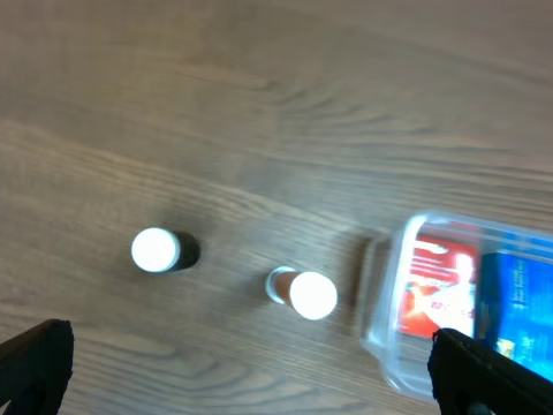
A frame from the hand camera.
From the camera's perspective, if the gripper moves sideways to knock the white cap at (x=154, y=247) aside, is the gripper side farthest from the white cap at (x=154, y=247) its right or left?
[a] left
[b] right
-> b
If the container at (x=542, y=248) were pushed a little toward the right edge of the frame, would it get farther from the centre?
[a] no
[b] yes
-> b
